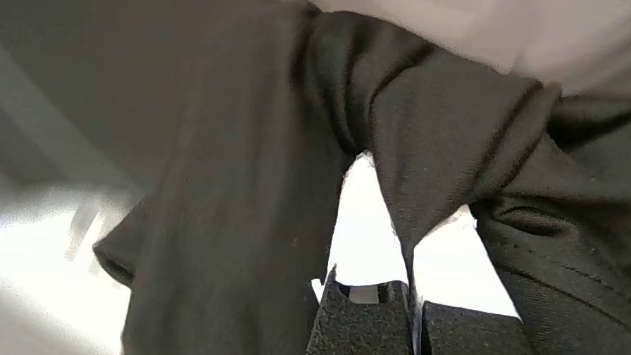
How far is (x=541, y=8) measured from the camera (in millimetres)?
601

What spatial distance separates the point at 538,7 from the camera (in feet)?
1.975

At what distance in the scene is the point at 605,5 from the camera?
563 millimetres

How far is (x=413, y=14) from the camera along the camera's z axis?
2.240 ft

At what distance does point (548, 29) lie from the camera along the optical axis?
60.5 cm

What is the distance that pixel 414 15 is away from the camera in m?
0.683
